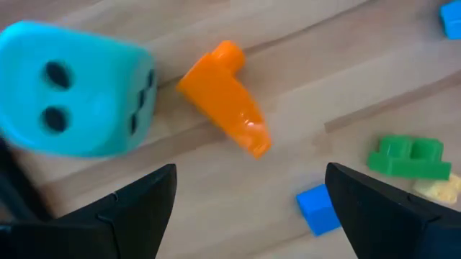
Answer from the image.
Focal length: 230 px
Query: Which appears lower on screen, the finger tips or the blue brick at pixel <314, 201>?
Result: the blue brick at pixel <314, 201>
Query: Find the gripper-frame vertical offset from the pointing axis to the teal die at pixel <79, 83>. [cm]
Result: 3.5 up
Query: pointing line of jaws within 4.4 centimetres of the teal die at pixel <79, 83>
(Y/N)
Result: N
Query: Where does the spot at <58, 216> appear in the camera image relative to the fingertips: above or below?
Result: below
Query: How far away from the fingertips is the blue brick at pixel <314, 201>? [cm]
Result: 15.5
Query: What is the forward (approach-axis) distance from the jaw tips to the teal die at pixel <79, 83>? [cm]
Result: 4.4
